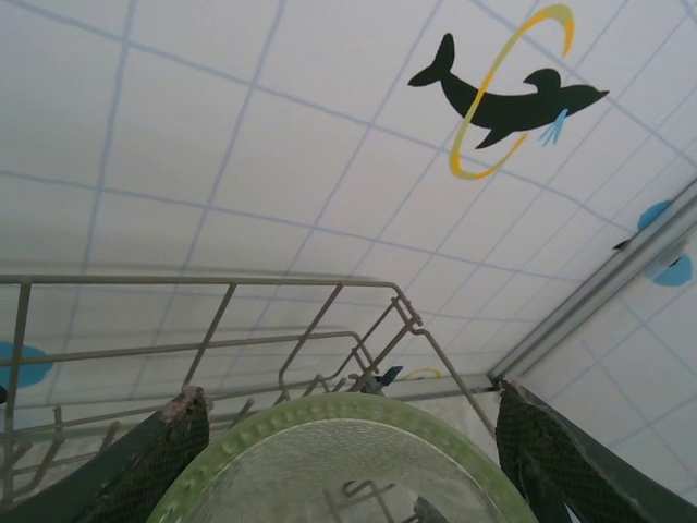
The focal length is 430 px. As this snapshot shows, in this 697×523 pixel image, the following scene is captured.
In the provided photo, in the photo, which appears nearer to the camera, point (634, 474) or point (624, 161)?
point (634, 474)

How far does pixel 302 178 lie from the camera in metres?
0.284

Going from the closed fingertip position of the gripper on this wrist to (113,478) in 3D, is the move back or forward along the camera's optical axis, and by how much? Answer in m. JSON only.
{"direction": "back", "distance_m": 0.037}

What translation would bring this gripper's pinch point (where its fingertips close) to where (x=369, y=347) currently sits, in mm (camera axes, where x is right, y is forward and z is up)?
(24, 380, -60)

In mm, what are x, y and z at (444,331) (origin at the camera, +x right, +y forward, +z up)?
(119, 519, -83)

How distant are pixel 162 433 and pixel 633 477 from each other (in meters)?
0.072

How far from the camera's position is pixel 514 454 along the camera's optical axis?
0.280 ft

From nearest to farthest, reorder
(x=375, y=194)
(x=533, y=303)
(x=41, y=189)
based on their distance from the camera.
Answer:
(x=41, y=189) < (x=375, y=194) < (x=533, y=303)

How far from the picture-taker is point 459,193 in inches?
13.92

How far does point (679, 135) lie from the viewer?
41.3 centimetres

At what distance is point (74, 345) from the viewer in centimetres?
30.9

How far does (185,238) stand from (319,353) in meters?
0.211

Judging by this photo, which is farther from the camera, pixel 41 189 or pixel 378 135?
pixel 378 135

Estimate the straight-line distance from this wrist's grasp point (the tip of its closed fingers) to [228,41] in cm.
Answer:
19.2

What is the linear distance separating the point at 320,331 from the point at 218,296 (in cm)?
12.1

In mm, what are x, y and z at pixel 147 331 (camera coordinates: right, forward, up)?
(-154, 328, -53)

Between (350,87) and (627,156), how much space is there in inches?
12.20

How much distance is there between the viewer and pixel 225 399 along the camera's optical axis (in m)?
0.391

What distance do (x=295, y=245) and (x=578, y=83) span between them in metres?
0.246

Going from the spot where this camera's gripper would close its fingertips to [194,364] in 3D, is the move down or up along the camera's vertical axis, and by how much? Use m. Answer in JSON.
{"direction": "down", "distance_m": 0.056}

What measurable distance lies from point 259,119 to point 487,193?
0.212 m

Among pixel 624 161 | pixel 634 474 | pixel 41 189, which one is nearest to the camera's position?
pixel 634 474

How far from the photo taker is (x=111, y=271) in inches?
10.96

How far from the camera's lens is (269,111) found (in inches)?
9.58

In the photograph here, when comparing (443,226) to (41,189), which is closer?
(41,189)

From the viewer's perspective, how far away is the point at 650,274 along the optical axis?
0.532 meters

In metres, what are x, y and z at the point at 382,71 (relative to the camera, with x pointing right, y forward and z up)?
(0.021, 0.252, 0.114)
